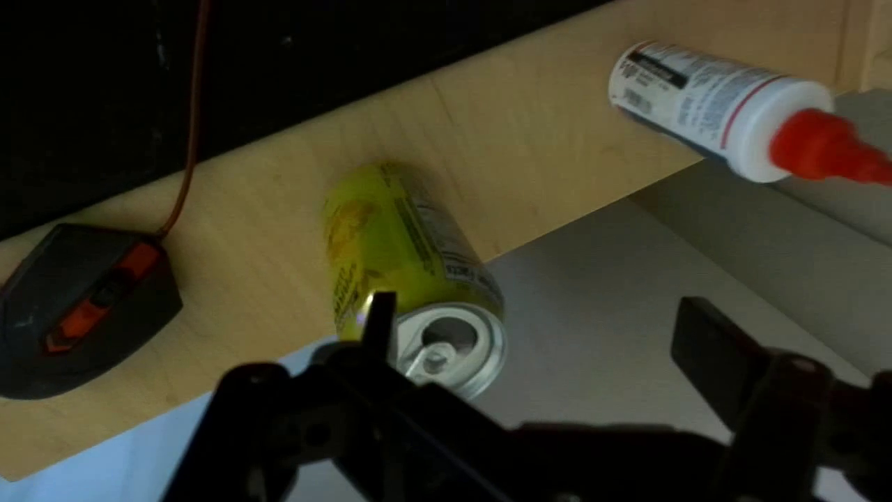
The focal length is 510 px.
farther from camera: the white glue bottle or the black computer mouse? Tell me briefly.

The black computer mouse is farther.

